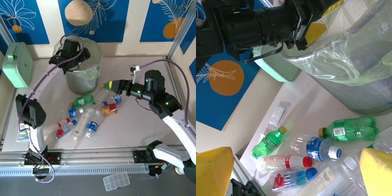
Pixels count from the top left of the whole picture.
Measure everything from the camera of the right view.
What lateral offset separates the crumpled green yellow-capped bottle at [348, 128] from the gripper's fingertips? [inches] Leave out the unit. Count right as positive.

5.2

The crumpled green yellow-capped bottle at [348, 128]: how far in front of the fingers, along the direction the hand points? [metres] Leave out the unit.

0.257

